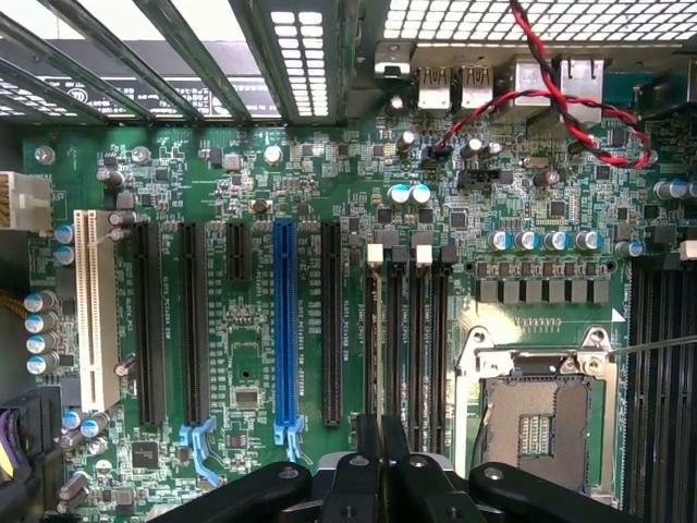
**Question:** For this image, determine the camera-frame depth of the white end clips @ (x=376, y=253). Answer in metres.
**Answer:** around 0.179 m

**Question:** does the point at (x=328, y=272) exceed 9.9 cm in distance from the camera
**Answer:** yes

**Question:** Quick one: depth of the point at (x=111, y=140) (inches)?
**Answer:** around 7.5 in

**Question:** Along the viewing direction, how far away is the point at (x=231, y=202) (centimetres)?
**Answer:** around 19.3 cm

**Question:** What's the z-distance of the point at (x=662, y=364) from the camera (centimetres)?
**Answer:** around 20.0 cm

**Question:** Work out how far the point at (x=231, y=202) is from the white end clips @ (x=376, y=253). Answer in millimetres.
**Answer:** around 70 mm

